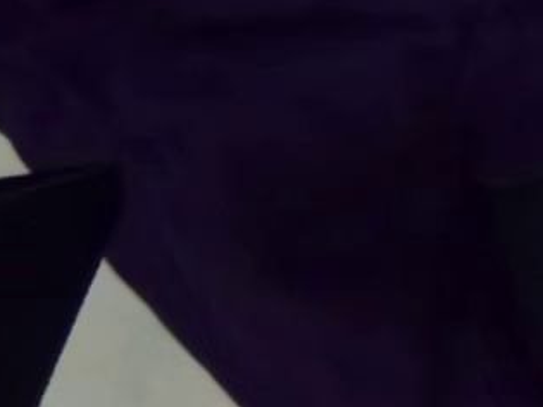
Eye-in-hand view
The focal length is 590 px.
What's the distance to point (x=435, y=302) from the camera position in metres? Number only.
0.129
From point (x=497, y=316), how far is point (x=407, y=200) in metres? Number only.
0.034
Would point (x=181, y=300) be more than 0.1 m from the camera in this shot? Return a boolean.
true
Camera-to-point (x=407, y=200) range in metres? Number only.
0.126
